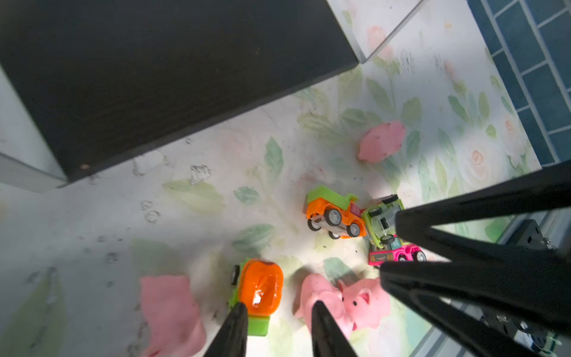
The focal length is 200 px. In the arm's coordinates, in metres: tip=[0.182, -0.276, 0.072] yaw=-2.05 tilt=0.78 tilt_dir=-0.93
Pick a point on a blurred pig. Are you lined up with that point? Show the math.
Blurred pig: at (171, 314)
Spot straight below the gripper: (262, 292)
Error right in the picture ~ -0.048 m
Error up in the picture ~ -0.008 m
Picture right, in the arm's axes = (cos(yaw), sin(yaw)) = (cos(-2.05), sin(-2.05)) = (-0.461, -0.887)
Picture up, in the arm's axes = (-sin(yaw), cos(yaw)) = (0.887, -0.461)
Move = error right * picture right + error up * picture up = -0.048 * (-0.461, -0.887) + (-0.008) * (0.887, -0.461) = (0.015, 0.046) m
Target = tip + move = (0.182, -0.276) + (0.015, 0.046) = (0.197, -0.230) m
Length of the move = sqrt(0.015**2 + 0.046**2) = 0.048 m
Lined up (within 0.02 m)? 0.048 >= 0.02, so no
